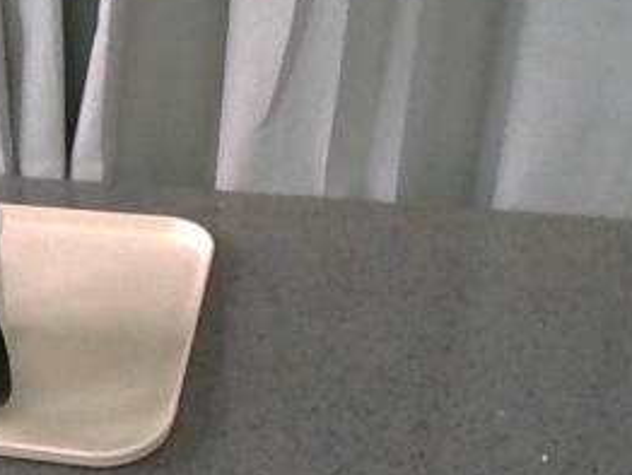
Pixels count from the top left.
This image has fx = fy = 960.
i need the depth for point (548, 386)
(Unit: m) No need to be exact.
Answer:
approx. 0.51m
depth from camera for point (601, 324)
(Unit: m) No need to be exact.
Answer:
approx. 0.57m
Along the viewing direction, how far away is point (580, 66)? (Unit: m) No need to be exact.
Answer:
approx. 0.62m
How far is point (563, 54) from me, looking through this camera? (Unit: m) No need to be exact.
Answer:
approx. 0.62m
